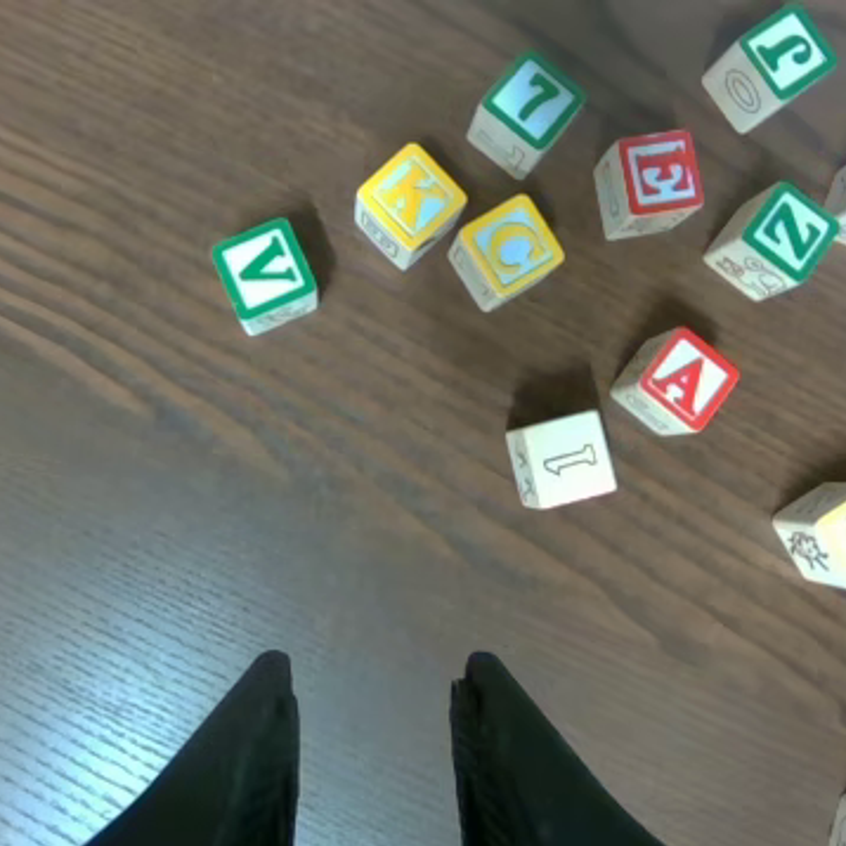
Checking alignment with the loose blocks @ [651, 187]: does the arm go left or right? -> Right.
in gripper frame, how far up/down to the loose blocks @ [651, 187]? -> Up 2.7cm.
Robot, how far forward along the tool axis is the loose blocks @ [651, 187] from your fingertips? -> 22.5cm.
